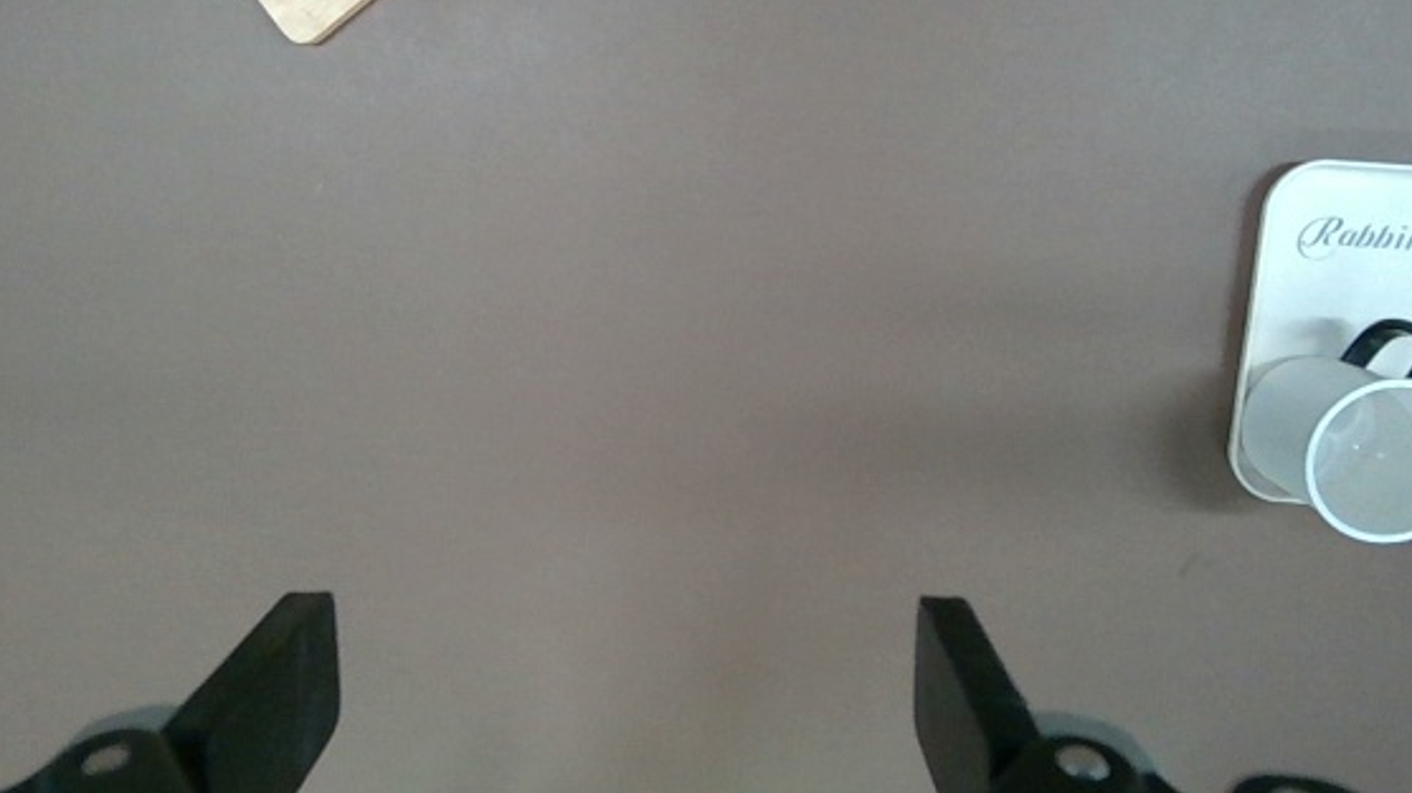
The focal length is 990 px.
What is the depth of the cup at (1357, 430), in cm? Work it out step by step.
Physical size ≈ 11.0 cm
Endpoints: (1328, 359), (1404, 542)
Apparent size = sqrt((1404 - 1328)^2 + (542 - 359)^2) = 198 px
Depth = focal length * physical size / apparent size = 990 * 11.0 / 198 = 55.0 cm
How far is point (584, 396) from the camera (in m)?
0.650
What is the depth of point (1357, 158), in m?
0.612
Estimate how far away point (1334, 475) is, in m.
0.602
